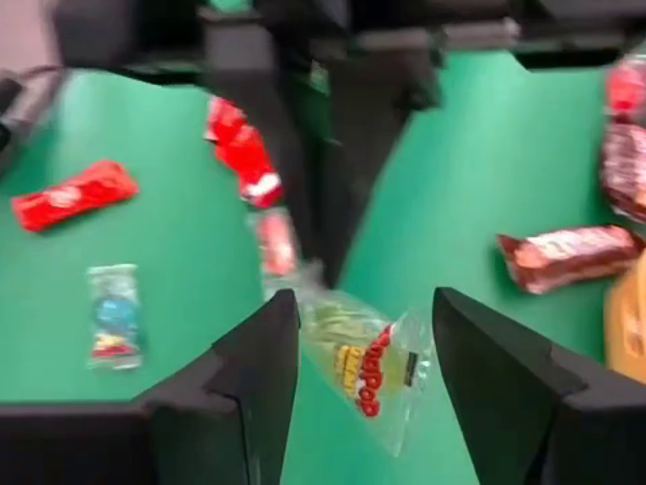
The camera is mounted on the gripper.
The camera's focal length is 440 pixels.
- Whether the red candy seen at 102,186 is to the gripper's right.
- no
- What is the depth gap between the gripper fingertips and the red candy seen at 102,186, along the approach direction only? Use a full sentence.
- Moving straight along its axis, the tool tip reaches the level of the red candy seen at 102,186 after 23.3 cm.
